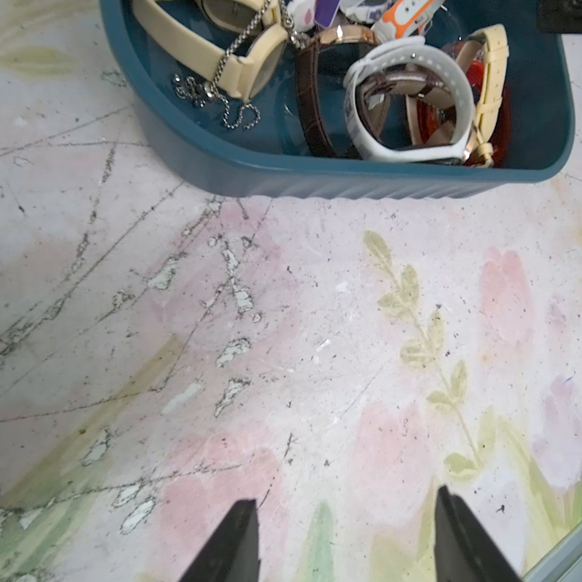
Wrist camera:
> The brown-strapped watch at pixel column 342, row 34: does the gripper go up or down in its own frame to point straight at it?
up
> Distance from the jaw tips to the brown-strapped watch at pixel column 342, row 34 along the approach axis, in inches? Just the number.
7
